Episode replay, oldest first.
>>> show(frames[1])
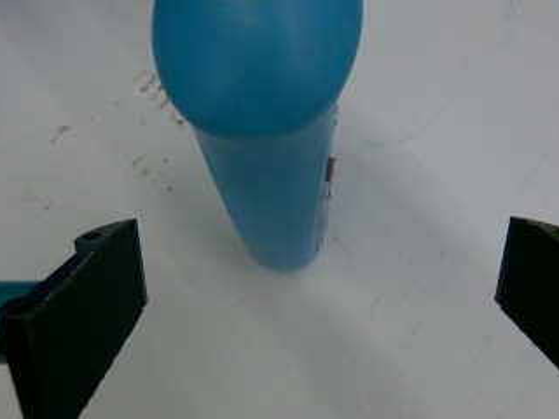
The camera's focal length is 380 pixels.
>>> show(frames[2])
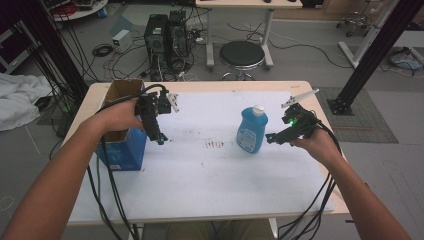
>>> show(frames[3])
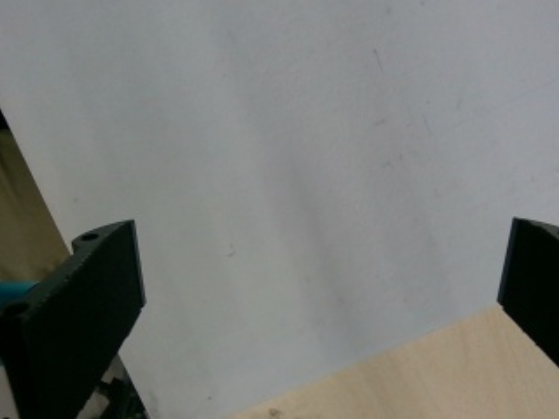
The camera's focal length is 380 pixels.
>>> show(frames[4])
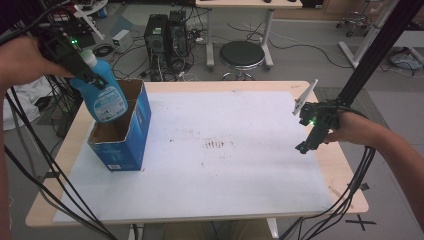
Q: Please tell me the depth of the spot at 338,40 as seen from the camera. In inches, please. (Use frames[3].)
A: 9.6 in
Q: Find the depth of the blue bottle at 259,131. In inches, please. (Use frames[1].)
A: 3.4 in
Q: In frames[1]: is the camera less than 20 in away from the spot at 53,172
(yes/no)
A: yes
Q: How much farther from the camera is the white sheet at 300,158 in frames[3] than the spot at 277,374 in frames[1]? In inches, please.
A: 1.5 in
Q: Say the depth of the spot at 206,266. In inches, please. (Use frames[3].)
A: 10.0 in
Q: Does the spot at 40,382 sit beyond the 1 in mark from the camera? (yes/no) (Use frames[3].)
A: yes
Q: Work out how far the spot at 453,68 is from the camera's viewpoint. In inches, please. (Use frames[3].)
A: 9.6 in
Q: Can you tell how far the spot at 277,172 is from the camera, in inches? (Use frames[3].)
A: 9.8 in
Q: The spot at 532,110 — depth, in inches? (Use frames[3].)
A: 9.7 in
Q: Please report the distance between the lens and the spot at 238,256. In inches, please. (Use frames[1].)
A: 9.2 in
